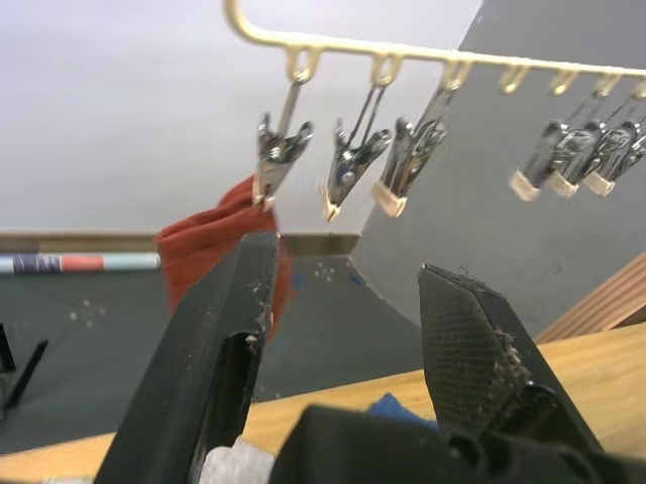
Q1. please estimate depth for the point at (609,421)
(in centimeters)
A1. around 35.2 cm

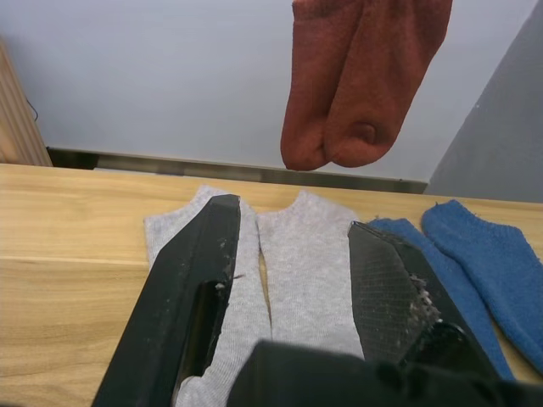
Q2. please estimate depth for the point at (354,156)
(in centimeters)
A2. around 31.2 cm

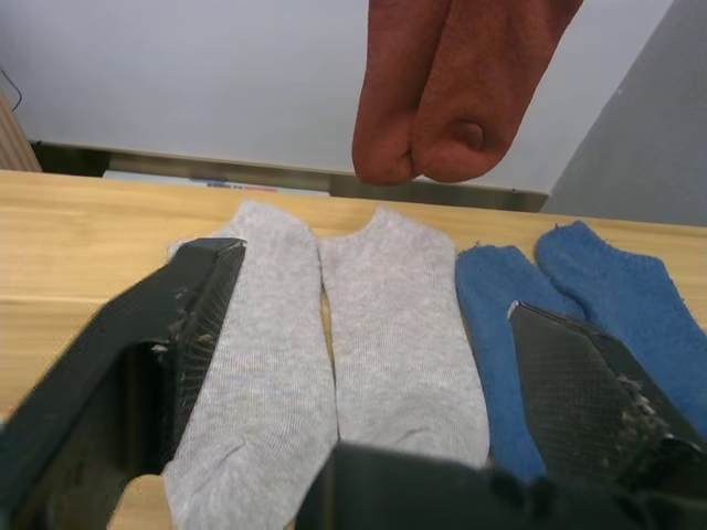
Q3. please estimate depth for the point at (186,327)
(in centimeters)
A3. around 6.4 cm

